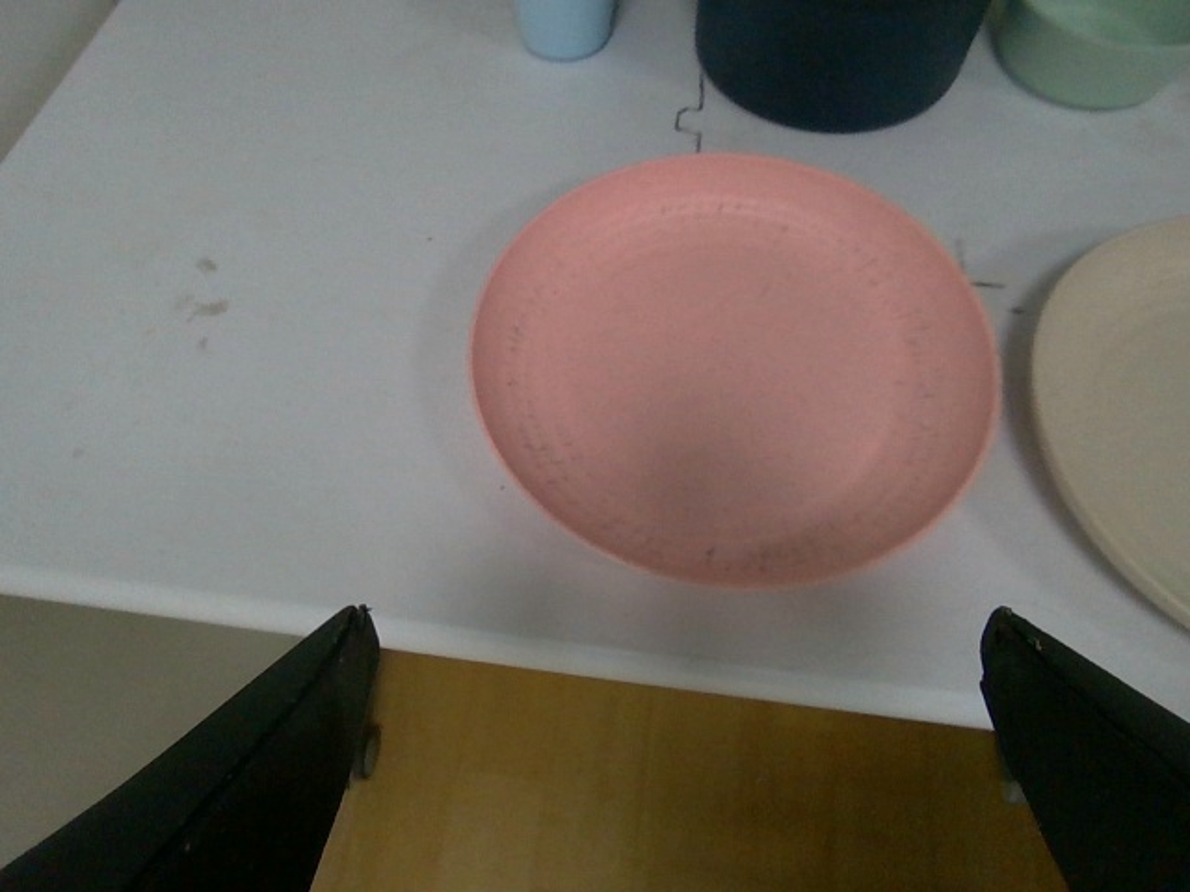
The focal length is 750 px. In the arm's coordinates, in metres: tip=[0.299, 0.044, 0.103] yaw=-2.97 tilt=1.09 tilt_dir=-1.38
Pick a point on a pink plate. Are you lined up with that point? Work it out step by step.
Pink plate: at (735, 363)
Where the gripper would land, going straight down: (624, 803)
Error right in the picture ≈ 0.053 m
Error up in the picture ≈ 0.187 m
Picture right, in the arm's axes = (cos(yaw), sin(yaw)) = (cos(-2.97), sin(-2.97)) = (-0.985, -0.171)
Picture up, in the arm's axes = (-sin(yaw), cos(yaw)) = (0.171, -0.985)
Move = error right × picture right + error up × picture up = 0.053 × (-0.985, -0.171) + 0.187 × (0.171, -0.985) = (-0.020, -0.193) m
Target = tip + move = (0.299, 0.044) + (-0.020, -0.193) = (0.279, -0.149) m
Distance to move = √((-0.020)² + (-0.193)²) = 0.194 m
Lined up (within 0.02 m)? 0.194 ≥ 0.02, so no
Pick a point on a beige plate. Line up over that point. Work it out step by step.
Beige plate: at (1135, 428)
Where the gripper would land, going straight down: (624, 803)
Error right in the picture ≈ 0.220 m
Error up in the picture ≈ 0.147 m
Picture right, in the arm's axes = (cos(yaw), sin(yaw)) = (cos(-2.97), sin(-2.97)) = (-0.985, -0.171)
Picture up, in the arm's axes = (-sin(yaw), cos(yaw)) = (0.171, -0.985)
Move = error right × picture right + error up × picture up = 0.220 × (-0.985, -0.171) + 0.147 × (0.171, -0.985) = (-0.192, -0.182) m
Target = tip + move = (0.299, 0.044) + (-0.192, -0.182) = (0.107, -0.138) m
Distance to move = √((-0.192)² + (-0.182)²) = 0.265 m
Already lined up (within 0.02 m)? 0.265 ≥ 0.02, so no
